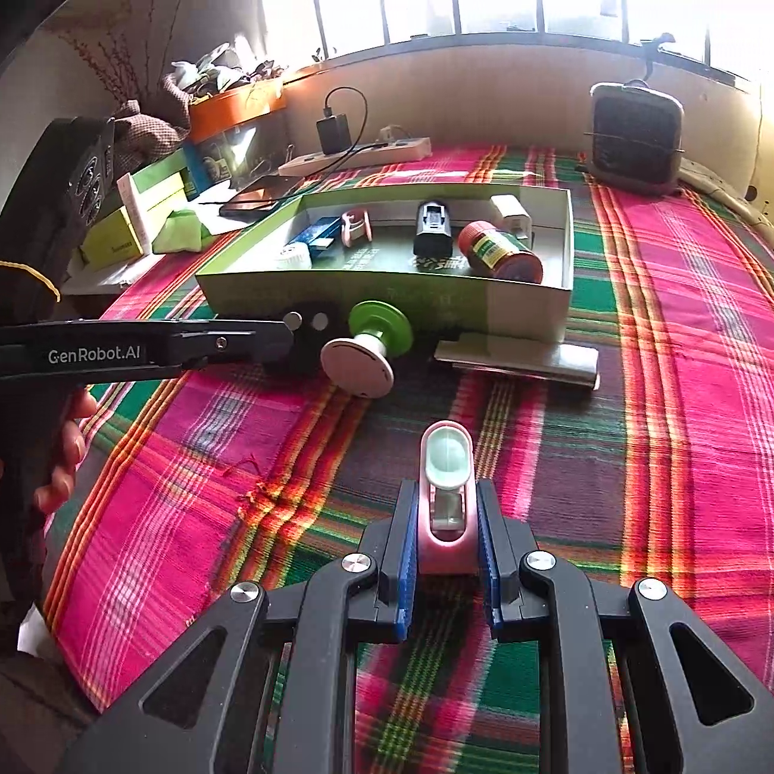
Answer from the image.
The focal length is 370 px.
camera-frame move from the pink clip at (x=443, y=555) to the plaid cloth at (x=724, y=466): 12.1 cm right, 1.7 cm up and 2.1 cm forward
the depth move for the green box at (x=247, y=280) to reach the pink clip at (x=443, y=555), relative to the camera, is closer
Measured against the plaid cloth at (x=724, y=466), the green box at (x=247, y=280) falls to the left in the image.
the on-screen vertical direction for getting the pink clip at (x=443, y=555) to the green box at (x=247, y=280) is up
